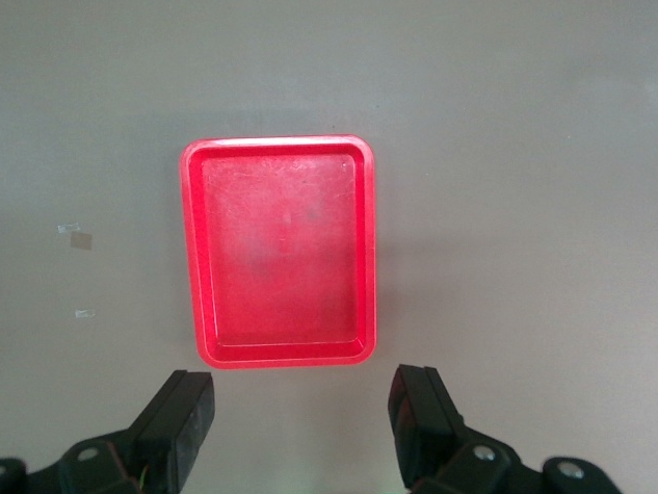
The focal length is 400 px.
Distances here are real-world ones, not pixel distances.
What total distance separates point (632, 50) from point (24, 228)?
903 millimetres

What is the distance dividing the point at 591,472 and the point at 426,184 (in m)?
0.480

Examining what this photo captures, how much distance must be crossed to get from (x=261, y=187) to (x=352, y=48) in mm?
229

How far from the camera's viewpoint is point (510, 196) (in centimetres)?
58.8

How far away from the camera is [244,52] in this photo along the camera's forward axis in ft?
1.797

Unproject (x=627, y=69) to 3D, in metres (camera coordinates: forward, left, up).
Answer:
(0.559, -0.419, 0.250)

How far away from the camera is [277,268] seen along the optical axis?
0.601m

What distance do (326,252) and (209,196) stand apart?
0.188 metres

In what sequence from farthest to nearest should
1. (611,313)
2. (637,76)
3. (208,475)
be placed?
1. (208,475)
2. (611,313)
3. (637,76)

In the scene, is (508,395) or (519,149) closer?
(519,149)

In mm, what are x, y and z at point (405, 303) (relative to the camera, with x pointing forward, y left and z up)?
(616, -118, -86)

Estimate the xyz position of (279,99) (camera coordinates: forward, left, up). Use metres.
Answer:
(0.559, 0.069, 0.205)

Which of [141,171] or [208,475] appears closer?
[141,171]

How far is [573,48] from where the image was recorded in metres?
0.553

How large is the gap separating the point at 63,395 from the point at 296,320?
0.393 metres

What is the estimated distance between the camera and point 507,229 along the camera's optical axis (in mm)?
598

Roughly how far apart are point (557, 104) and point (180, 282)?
0.606 meters

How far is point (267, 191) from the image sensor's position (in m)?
0.580

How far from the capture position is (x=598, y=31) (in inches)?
21.64

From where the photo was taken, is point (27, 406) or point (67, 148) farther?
point (27, 406)

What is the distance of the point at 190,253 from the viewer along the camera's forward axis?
1.862ft

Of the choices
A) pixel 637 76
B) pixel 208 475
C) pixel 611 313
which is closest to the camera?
pixel 637 76

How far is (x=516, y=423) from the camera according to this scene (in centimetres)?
65.7
